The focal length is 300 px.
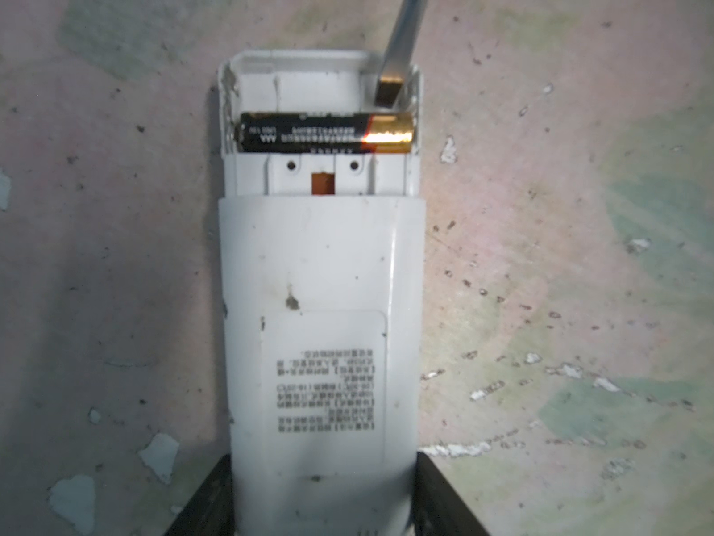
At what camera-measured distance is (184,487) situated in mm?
91

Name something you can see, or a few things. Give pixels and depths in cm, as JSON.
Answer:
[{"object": "remote", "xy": [318, 325], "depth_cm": 7.5}]

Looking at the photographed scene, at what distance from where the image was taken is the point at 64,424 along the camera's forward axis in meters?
0.09

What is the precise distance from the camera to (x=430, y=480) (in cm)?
7.8

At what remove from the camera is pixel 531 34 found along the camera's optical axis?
9.6 centimetres

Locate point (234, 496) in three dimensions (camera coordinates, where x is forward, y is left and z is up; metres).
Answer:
(0.076, 0.034, -0.059)

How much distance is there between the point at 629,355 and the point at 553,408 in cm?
2.8

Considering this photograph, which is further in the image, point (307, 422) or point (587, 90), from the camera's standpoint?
point (587, 90)

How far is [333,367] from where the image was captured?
0.08m

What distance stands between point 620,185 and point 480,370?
65 mm

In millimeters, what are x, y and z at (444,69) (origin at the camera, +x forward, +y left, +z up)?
(94, -24, 52)

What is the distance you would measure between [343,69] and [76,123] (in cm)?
8.0

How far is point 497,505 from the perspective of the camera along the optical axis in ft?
0.34

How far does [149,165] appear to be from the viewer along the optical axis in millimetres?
86

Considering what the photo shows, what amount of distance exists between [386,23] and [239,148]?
0.05m

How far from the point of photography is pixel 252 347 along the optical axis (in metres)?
0.07
